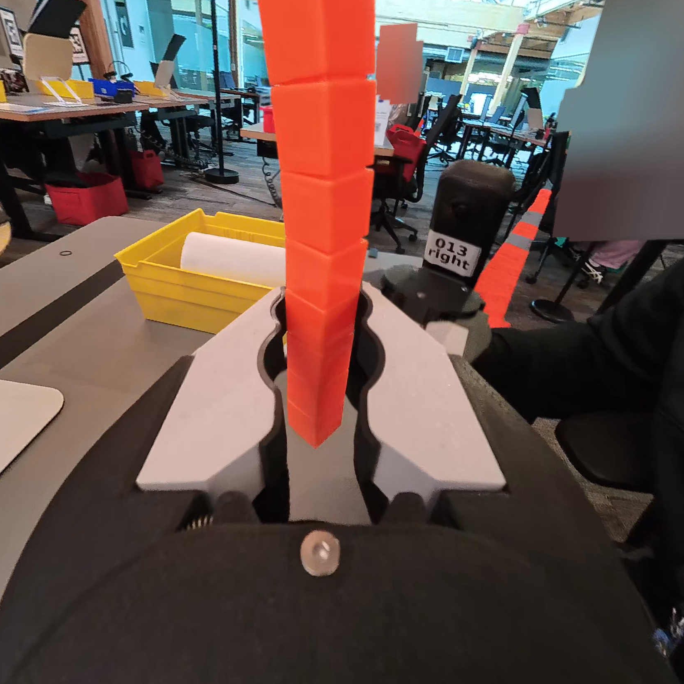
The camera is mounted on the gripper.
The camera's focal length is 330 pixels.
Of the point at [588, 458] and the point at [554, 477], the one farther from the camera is the point at [588, 458].
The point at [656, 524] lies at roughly 287 mm from the camera.
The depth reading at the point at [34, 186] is 2306 mm.
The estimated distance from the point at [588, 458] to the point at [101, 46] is 4927 mm.
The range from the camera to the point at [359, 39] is 72 mm.
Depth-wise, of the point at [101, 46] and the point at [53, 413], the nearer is the point at [53, 413].
